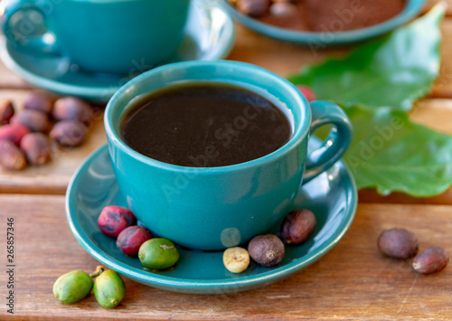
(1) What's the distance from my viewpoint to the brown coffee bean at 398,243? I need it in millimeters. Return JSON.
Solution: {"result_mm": 384}
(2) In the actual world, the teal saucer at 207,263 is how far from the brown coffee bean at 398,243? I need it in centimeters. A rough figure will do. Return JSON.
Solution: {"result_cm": 9}
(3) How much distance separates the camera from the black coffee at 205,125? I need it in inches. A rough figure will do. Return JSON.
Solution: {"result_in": 15}
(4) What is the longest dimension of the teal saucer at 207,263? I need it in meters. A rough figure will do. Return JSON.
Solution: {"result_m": 0.12}
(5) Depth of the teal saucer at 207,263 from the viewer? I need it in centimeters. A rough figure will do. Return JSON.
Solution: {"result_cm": 37}
